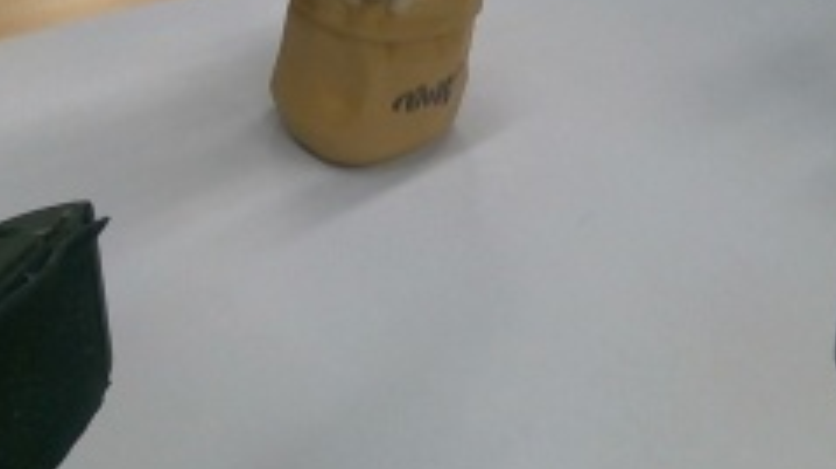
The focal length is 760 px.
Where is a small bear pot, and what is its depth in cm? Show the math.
Pixel: (369, 85)
Endpoints: (285, 28), (467, 64)
Span in the image = sqrt((467 - 285)^2 + (64 - 28)^2) = 186 px
True span ≈ 7.6 cm
Distance = focal length * true span / span in the image = 760 * 7.6 / 186 = 31.1 cm
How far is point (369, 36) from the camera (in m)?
0.282
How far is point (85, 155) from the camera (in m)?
0.306
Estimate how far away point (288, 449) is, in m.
0.218
